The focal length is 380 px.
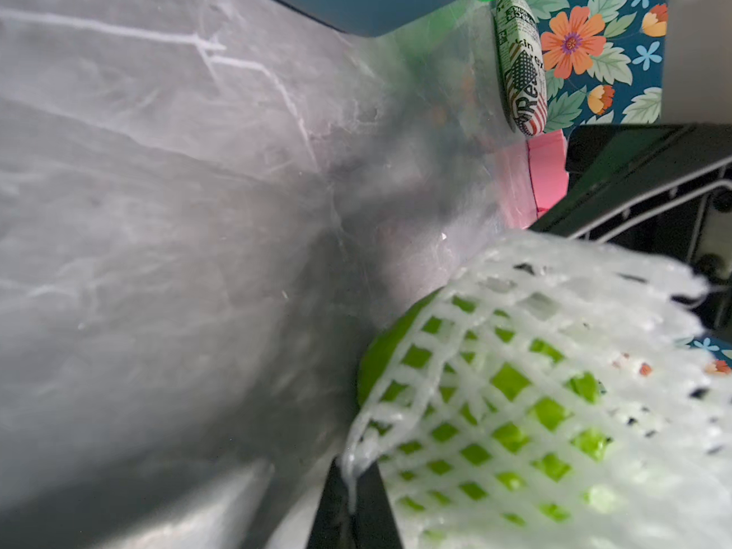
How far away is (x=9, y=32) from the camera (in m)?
0.060

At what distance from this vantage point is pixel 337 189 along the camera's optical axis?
0.420 ft

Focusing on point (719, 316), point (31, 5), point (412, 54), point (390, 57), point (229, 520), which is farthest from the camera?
point (412, 54)

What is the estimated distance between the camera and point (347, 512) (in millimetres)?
78

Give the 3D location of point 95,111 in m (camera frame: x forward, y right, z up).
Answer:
(0.069, -0.051, 0.029)

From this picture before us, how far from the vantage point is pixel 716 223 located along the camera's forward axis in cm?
12.3

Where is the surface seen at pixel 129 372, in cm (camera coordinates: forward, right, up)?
(7.1, -4.5, -1.7)

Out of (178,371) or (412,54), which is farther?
(412,54)

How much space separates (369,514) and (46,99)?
0.092 metres

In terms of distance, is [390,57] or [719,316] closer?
[719,316]

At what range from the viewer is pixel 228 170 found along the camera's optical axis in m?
0.092

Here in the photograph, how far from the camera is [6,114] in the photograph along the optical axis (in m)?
0.059

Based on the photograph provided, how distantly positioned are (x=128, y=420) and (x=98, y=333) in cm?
1.6

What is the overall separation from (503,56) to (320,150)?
14.84 inches

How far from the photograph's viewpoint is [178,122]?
82 millimetres

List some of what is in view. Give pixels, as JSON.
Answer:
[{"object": "white foam net", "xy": [597, 446]}]

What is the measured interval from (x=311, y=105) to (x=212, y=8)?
37 mm

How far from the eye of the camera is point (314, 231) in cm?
11.6
